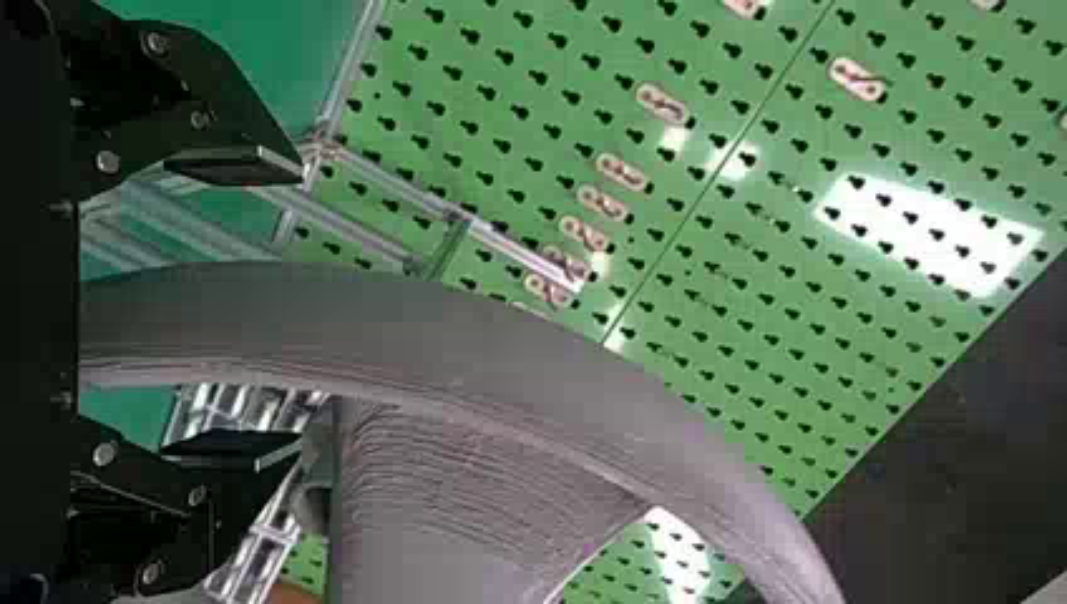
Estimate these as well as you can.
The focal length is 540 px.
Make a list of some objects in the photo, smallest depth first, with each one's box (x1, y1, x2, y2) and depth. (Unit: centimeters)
1. green pegboard: [345, 0, 1067, 601]; 76.4 cm
2. green pegboard: [284, 161, 448, 269]; 76.8 cm
3. metal rack: [164, 383, 327, 604]; 82.9 cm
4. green pegboard: [279, 536, 327, 596]; 100.2 cm

